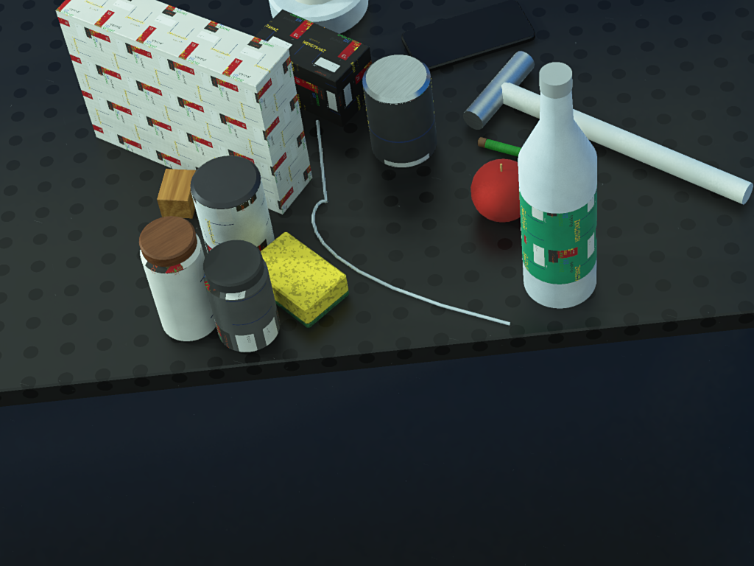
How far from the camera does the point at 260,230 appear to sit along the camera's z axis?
182.5cm

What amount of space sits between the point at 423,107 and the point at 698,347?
85.8 centimetres

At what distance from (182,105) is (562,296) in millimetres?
455

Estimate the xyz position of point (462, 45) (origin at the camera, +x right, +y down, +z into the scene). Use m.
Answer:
(0.100, -0.279, 2.032)

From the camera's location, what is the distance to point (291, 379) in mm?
2591

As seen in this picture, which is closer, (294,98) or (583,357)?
(294,98)

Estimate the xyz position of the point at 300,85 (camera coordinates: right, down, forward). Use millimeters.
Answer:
(-88, -225, 1970)

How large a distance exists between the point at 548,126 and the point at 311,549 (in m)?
0.980

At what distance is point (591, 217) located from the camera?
5.578 feet

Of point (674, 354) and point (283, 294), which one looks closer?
point (283, 294)

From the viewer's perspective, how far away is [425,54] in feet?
6.657

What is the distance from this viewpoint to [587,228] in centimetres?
170.5

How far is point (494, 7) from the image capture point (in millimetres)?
2067

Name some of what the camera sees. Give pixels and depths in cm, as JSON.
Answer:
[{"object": "sponge", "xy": [302, 280], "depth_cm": 180.2}, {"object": "can", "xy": [400, 110], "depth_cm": 185.5}]

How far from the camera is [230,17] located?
2.113m

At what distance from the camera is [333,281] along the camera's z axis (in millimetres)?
1798

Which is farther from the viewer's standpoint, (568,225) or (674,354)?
(674,354)

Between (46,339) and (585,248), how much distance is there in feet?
1.882
